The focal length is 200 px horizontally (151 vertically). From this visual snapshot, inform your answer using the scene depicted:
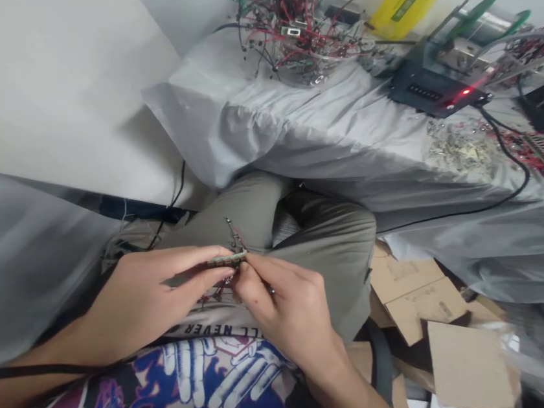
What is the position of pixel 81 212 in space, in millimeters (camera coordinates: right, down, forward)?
(-521, 31, 523)

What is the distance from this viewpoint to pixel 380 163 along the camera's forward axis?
1.123 ft

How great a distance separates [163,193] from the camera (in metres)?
0.584

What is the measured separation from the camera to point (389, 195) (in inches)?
20.29

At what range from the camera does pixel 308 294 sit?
179mm

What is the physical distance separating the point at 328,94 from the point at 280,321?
1.308 ft

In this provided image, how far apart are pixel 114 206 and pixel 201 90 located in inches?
32.92

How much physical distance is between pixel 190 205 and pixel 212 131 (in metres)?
0.473

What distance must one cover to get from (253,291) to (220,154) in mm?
299

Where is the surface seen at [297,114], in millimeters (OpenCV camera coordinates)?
(36, -168, 285)

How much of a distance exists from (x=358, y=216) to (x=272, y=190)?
9.97 inches

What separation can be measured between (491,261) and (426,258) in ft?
0.676

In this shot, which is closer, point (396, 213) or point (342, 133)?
point (342, 133)

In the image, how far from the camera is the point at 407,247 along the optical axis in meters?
0.838

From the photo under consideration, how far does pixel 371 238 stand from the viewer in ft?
1.809

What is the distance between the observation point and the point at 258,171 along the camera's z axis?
23.49 inches

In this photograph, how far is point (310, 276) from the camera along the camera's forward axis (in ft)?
0.661

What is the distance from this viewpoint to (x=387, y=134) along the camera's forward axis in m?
0.324

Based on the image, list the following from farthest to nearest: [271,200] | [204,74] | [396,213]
[396,213], [271,200], [204,74]

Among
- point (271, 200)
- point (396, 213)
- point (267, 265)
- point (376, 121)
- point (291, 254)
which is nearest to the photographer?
point (267, 265)

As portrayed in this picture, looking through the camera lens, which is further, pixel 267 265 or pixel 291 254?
pixel 291 254

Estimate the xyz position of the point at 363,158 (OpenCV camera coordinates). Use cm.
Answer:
(14.8, -9.7, 33.9)

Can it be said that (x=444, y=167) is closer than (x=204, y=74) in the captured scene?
No
